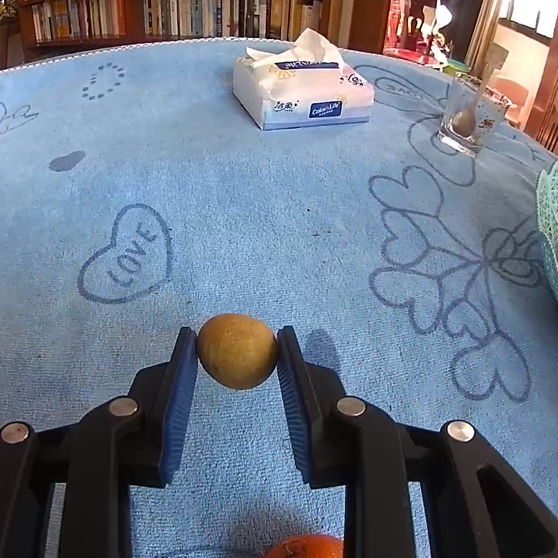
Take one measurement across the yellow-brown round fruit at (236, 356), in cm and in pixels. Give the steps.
Real size ≈ 2.5 cm
Endpoints: (235, 389), (238, 313)
Size in the image = √((238 − 235)² + (389 − 313)²) = 76 px
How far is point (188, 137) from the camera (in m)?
0.31
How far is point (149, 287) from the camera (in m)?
0.20
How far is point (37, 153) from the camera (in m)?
0.29
